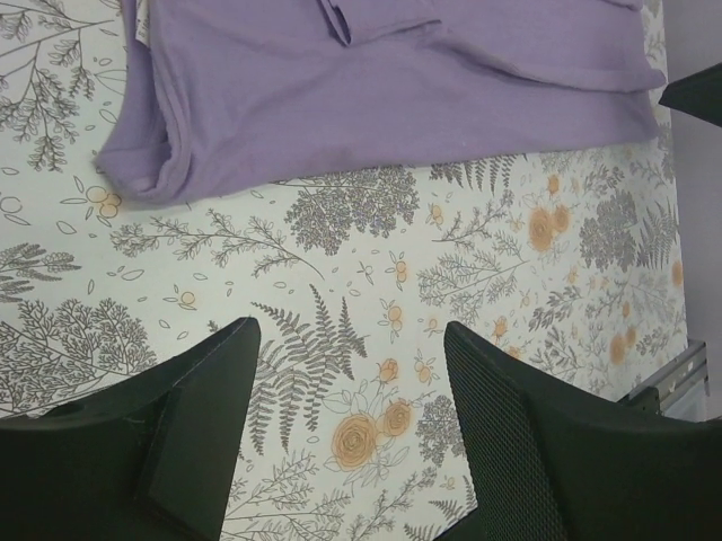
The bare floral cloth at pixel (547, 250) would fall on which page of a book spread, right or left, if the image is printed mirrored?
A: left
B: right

A

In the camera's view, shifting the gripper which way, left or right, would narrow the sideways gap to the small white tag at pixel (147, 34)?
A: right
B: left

B

